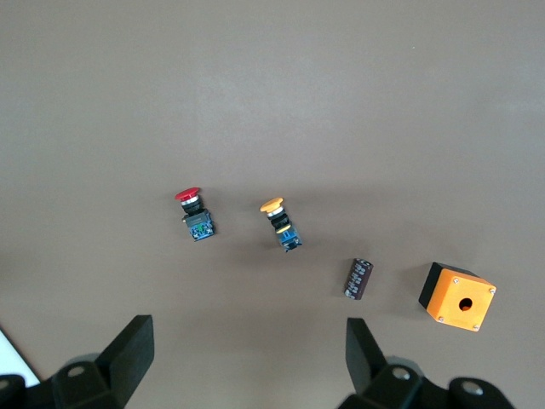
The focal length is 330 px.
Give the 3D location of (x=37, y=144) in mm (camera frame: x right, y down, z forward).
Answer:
(-366, -95, 504)

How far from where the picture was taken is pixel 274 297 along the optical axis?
555 millimetres

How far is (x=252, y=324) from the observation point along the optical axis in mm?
565

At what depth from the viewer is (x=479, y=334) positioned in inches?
22.53

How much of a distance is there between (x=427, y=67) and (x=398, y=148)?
12.4cm

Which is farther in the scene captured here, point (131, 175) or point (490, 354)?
point (490, 354)

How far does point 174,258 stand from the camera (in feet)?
1.776

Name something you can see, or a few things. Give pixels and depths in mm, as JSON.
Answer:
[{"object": "button", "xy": [195, 213], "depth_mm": 506}]

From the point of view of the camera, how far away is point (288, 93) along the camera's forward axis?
49.1 centimetres

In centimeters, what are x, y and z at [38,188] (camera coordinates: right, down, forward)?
(-37.4, -2.7, 51.8)

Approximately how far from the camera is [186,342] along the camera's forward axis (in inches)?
22.50

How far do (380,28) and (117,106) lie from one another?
40.4cm

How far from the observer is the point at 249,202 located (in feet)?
1.717

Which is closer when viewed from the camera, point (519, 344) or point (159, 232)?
point (159, 232)

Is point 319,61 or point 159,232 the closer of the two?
point 319,61

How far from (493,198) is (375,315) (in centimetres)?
27.0

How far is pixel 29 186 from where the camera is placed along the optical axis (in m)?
0.517

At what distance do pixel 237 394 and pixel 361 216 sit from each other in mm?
389
